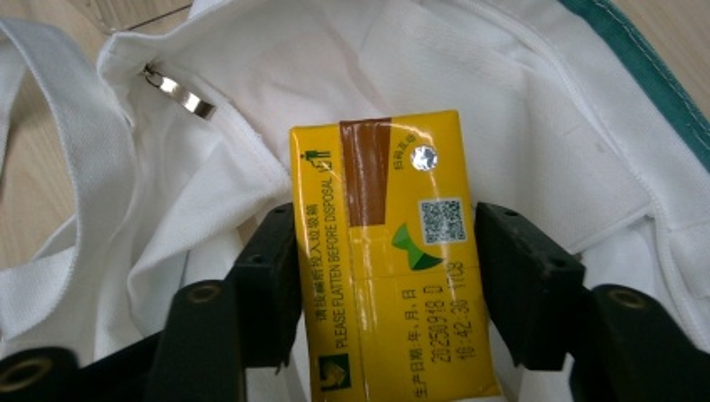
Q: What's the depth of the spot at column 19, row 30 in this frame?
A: 5.6 inches
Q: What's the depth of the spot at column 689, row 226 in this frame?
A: 5.2 inches
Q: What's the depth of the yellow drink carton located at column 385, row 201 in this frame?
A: 3.4 inches
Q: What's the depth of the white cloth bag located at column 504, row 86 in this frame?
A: 6.4 inches
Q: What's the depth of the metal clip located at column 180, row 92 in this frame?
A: 6.7 inches
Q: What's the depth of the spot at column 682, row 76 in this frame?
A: 8.4 inches
